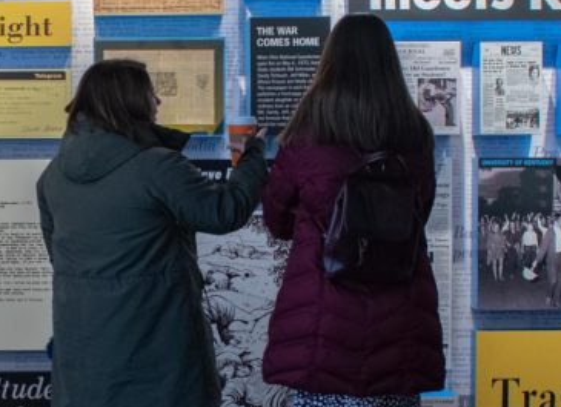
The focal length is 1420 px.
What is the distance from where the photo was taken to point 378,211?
3.24m

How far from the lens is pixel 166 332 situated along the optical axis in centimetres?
358

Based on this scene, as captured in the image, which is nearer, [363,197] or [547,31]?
[363,197]

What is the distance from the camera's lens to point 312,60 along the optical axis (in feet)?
16.6

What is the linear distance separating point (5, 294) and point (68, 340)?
4.91ft

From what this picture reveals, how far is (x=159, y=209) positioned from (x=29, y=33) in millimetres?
1719

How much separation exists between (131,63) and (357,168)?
2.37 feet

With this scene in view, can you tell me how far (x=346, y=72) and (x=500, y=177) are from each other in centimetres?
188

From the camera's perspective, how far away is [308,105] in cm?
341

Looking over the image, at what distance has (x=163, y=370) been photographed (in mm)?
3568

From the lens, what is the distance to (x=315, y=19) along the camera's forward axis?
508 centimetres

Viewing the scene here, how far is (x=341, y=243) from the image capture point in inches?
128

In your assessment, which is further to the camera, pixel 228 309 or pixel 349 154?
pixel 228 309

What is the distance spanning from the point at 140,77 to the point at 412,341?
3.21 ft

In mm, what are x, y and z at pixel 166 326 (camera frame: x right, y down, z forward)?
(-289, 312, 3577)

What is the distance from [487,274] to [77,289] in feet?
6.48

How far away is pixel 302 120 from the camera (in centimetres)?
342

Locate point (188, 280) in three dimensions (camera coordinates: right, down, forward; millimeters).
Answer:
(-238, 198, 3638)

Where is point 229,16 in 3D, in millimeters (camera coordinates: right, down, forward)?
(-183, -670, 5120)

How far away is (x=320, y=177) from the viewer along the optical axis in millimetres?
3342
